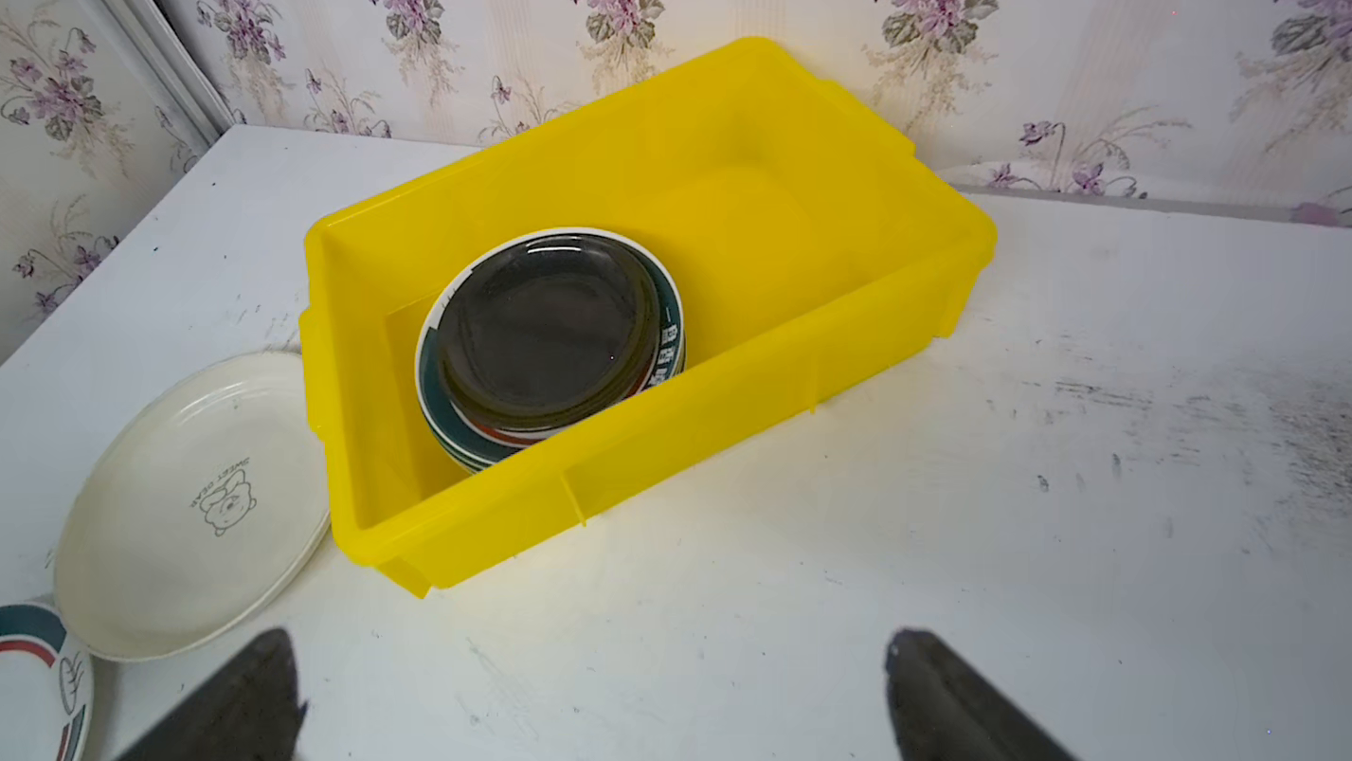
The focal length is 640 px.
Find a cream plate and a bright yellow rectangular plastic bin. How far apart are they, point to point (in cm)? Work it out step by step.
Cream plate: pixel (199, 514), depth ~ 43.7 cm
Bright yellow rectangular plastic bin: pixel (824, 253), depth ~ 46.0 cm
Gap in the image plane ~ 46.9 cm
Depth gap = 46.0 - 43.7 = 2.3 cm
Total distance = sqrt(gap in the image plane**2 + depth gap**2) = sqrt(46.9**2 + 2.3**2) = 47.0 cm
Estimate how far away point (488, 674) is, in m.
0.34
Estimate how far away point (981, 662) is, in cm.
30.1
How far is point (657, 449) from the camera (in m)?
0.35
